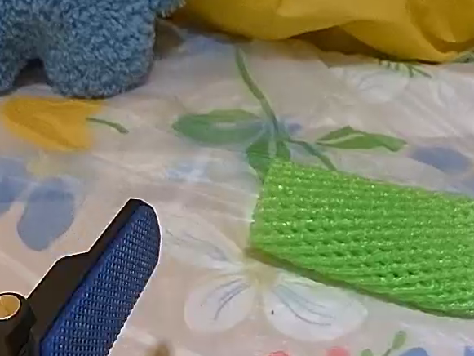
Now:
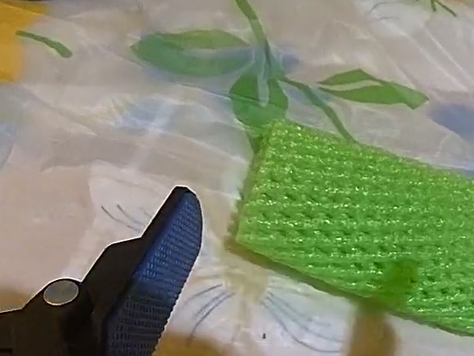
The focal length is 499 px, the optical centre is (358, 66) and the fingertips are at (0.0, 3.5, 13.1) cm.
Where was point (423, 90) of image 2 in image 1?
[403, 137]
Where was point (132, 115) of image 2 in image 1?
[175, 169]
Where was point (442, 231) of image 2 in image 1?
[406, 228]
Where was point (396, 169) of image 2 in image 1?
[366, 185]
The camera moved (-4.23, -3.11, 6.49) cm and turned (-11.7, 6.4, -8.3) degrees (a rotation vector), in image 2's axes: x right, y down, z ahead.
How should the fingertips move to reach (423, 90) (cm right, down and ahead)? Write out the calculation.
In image 1: (403, 137)
Lens distortion: small
Corrected for the turn = (403, 137) rotated by (11.7, -6.4, 8.3) degrees = (344, 36)
Disparity in x = 344 − 423 = -79 px
Pixels from centre = 344 − 358 = -14 px
Depth = (focal length × move right − pixels from centre × move ahead) / disparity = (499 × (-4.23) − (-14) × 6.49) / (-79) = (-2110.77 − (-90.86)) / (-79) = -2019.91 / (-79) = 25.6 cm
Right of the camera = (x − centre x) × depth / focal length = (423 − 358) × 25.6 / 499 = 3.3 cm
Down from the camera = (y − centre y) × depth / focal length = (90 − 66) × 25.6 / 499 = 1.2 cm
Offset = (right, down, depth) − fingertips = (3.3, 1.2, 25.6) − (0.0, 3.5, 13.1) = (3.3, -2.3, 12.5) cm
Would the fingertips close on that exact spot? no
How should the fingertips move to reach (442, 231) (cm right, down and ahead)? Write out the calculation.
In image 1: (406, 228)
Lens distortion: small
Corrected for the turn = (406, 228) rotated by (11.7, -6.4, 8.3) degrees = (334, 122)
Disparity in y = 122 − 231 = -109 px
Pixels from centre = 122 − 66 = 56 px
Depth = (focal length × move down − pixels from centre × move ahead) / disparity = (499 × (-3.11) − 56 × 6.49) / (-109) = (-1551.89 − 363.44) / (-109) = -1915.33 / (-109) = 17.6 cm
Right of the camera ≈ 3.1 cm
Down from the camera ≈ 6.1 cm
Offset = (right, down, depth) − fingertips = (3.1, 6.1, 17.6) − (0.0, 3.5, 13.1) = (3.1, 2.6, 4.5) cm
Would the fingertips close on that exact spot? no
